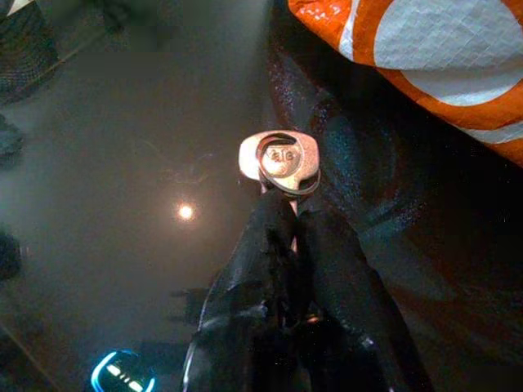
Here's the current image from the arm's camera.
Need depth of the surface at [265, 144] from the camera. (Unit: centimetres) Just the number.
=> 11.1
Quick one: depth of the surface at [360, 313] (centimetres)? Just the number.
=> 6.0
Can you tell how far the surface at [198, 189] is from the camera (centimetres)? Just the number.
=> 16.6
